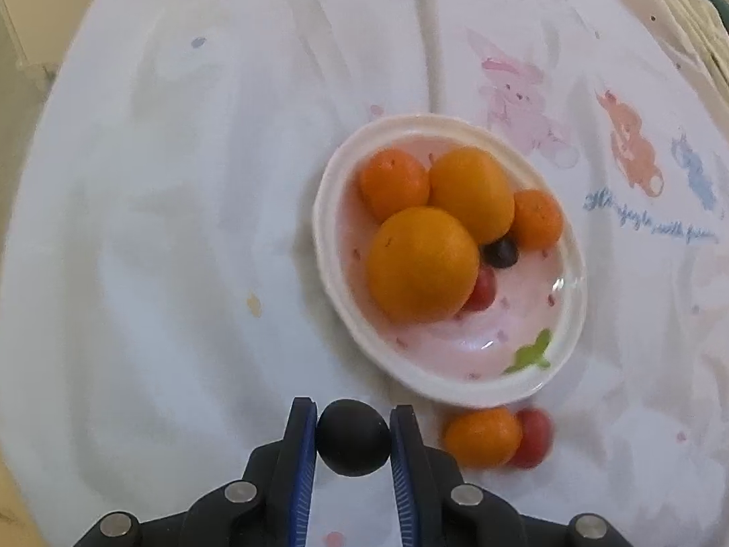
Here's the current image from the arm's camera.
If a text caption were centered exactly between the red fruit at (537, 426) and the orange at (421, 260), on which side of the caption would the red fruit at (537, 426) be: left or right?
(1) left (2) right
Answer: (2) right
With scissors working down from the picture's top, which of the red fruit at (537, 426) or the orange at (421, 260) do they reach first?
(1) the red fruit (2) the orange
Answer: (2) the orange
If the red fruit at (537, 426) were pushed sideways until it fit snugly against the orange at (421, 260), which way would it travel in the photo, left or right?
(1) right (2) left
Answer: (2) left
